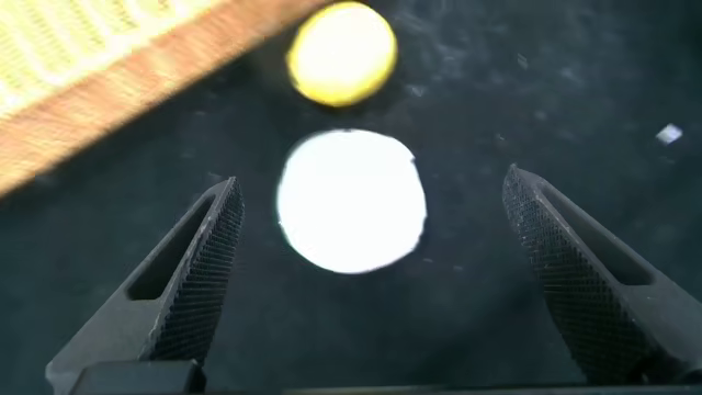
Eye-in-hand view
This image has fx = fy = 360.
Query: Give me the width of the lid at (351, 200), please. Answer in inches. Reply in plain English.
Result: To grasp the lid at (351, 200), the gripper must open about 4.4 inches.
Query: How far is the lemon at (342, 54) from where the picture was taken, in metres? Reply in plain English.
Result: In camera coordinates, the lemon at (342, 54) has a depth of 0.246 metres.
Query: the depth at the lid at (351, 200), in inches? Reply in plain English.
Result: Measured from the camera, the lid at (351, 200) is 10.1 inches away.
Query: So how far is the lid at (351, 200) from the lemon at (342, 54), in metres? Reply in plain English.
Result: Measured in 3D, the distance from the lid at (351, 200) to the lemon at (342, 54) is 0.102 metres.
